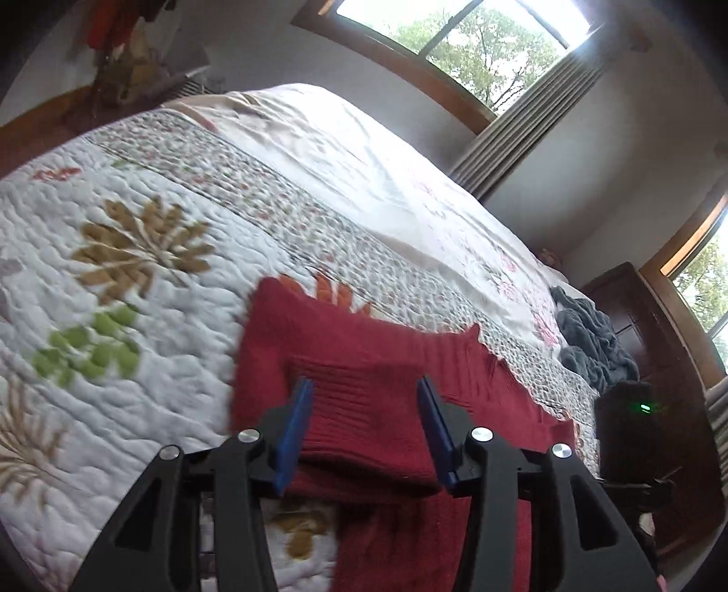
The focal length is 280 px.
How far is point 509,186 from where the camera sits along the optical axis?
1.51 meters

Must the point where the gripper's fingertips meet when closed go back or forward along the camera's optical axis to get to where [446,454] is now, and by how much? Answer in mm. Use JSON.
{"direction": "back", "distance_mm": 55}

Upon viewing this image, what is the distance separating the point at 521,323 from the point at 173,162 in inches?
31.51

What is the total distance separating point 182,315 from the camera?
175 millimetres

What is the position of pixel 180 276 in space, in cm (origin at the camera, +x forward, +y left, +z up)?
(19.0, 14.9, 2.7)

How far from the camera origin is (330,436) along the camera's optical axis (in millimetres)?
163

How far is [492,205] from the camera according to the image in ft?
5.33

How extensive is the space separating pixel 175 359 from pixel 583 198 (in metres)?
2.37

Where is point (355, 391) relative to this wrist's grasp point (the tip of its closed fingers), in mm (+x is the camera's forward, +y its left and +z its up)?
(65, 6, -24)

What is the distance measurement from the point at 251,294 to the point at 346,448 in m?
0.15

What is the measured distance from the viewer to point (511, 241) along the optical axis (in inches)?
44.38

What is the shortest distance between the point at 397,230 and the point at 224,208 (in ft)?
1.18

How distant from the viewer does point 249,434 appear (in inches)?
2.99

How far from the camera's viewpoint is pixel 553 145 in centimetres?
124.2

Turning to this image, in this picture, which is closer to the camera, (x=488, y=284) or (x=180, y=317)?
(x=180, y=317)

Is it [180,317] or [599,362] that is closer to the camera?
[180,317]

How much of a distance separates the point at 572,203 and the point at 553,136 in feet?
1.88

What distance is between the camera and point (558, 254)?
1855 mm

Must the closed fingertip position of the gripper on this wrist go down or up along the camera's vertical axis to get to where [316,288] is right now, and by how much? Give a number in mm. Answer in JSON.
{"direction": "up", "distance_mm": 57}

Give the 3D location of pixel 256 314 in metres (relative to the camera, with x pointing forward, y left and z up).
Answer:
(0.208, 0.084, -0.004)

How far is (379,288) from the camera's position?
0.38 meters

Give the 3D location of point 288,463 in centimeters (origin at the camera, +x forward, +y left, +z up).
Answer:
(7.6, 2.4, -4.8)

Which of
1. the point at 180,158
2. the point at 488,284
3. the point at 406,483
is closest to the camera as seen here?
the point at 406,483

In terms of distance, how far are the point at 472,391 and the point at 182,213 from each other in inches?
15.70

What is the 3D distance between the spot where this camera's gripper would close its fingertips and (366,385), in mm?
74

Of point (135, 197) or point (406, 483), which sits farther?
point (135, 197)

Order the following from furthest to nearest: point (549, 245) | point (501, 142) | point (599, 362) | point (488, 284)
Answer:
point (549, 245)
point (501, 142)
point (599, 362)
point (488, 284)
